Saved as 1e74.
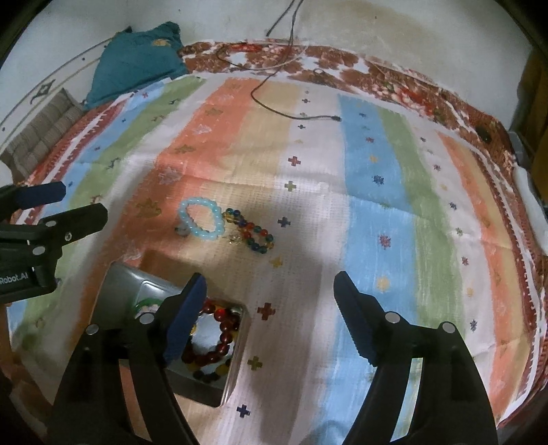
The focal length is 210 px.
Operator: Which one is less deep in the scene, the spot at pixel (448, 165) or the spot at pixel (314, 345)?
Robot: spot at pixel (314, 345)
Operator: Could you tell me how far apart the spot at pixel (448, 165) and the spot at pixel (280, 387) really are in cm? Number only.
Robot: 56.5
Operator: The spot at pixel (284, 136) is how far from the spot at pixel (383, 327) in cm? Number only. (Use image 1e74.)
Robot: 35.1
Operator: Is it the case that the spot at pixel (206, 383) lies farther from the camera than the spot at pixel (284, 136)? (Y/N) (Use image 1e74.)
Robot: N
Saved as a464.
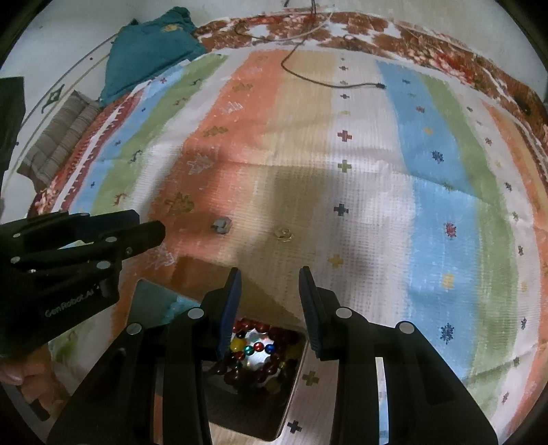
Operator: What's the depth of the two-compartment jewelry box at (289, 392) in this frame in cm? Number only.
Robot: 14.4
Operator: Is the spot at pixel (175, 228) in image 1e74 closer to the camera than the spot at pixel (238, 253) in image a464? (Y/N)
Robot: N
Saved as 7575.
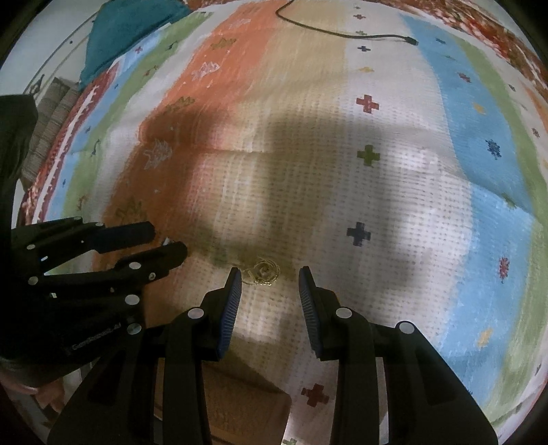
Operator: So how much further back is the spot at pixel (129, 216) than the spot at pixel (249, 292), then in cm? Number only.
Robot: 3.1
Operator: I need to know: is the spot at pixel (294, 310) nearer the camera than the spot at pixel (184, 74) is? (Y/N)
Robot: Y
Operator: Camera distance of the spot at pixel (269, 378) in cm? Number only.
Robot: 11.5
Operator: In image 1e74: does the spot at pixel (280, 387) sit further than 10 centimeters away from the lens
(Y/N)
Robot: Y
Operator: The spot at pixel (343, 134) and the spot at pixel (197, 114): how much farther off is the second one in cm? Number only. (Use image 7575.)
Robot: 3.6
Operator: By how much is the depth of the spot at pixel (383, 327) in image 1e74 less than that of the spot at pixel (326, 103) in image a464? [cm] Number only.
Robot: 22.1
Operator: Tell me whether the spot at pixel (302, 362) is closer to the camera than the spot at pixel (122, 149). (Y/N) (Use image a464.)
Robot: Y
